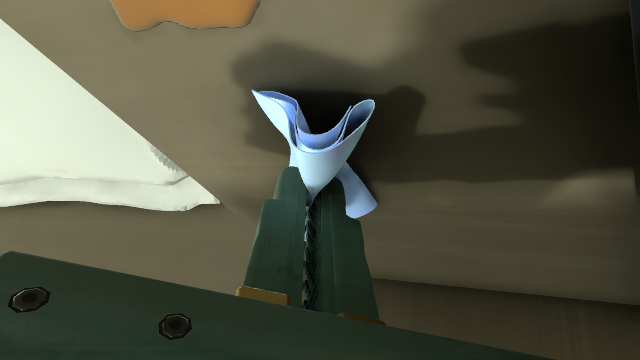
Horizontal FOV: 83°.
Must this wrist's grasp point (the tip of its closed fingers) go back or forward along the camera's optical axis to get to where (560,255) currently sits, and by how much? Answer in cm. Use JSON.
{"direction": "forward", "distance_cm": 6.0}

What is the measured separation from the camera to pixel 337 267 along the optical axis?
0.319ft

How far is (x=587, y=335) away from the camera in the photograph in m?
0.279

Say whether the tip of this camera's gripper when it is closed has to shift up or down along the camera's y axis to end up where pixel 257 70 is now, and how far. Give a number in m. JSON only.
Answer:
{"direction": "up", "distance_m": 0.040}

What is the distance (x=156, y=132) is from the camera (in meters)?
0.161

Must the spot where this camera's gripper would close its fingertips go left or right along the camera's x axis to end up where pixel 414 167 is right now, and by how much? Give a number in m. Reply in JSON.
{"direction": "right", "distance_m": 0.045}

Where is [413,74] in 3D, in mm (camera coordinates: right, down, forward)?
(27, -31, 105)

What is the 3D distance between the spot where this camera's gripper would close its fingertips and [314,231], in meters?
0.035

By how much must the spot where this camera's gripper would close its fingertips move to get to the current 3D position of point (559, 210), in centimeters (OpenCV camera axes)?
(11.4, 0.9, 1.1)

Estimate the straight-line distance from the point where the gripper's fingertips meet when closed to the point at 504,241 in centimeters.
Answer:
12.8

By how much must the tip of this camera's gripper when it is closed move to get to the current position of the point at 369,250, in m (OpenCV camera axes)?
(0.042, 0.047, 0.114)

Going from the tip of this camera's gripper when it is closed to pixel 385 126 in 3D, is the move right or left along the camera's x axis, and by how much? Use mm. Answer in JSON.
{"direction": "right", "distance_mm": 29}

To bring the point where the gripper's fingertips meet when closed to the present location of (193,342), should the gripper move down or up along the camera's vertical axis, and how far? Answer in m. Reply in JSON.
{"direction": "down", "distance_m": 0.019}

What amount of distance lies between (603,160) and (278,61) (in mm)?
116

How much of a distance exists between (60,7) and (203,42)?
4.2 centimetres

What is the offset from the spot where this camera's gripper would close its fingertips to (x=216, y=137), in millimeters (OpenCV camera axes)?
(-40, -23, 4)

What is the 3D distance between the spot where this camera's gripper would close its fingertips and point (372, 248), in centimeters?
12.5

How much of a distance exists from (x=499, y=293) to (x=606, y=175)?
0.207 metres

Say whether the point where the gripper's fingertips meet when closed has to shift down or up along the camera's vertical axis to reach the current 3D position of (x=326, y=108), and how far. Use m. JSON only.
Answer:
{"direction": "up", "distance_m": 0.030}

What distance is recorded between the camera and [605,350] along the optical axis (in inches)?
10.69
